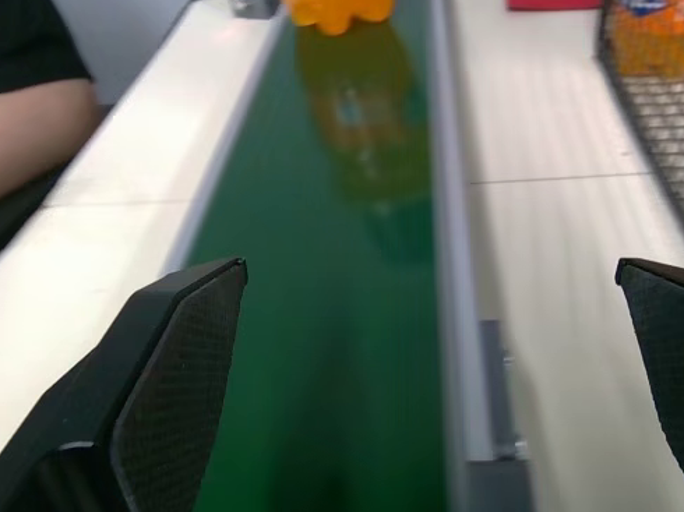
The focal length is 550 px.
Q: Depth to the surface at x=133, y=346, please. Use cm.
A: 6.9 centimetres
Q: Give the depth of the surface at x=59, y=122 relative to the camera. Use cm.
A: 51.6 centimetres
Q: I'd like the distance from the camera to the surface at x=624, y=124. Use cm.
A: 30.9 centimetres
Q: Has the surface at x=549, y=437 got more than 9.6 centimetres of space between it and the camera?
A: Yes
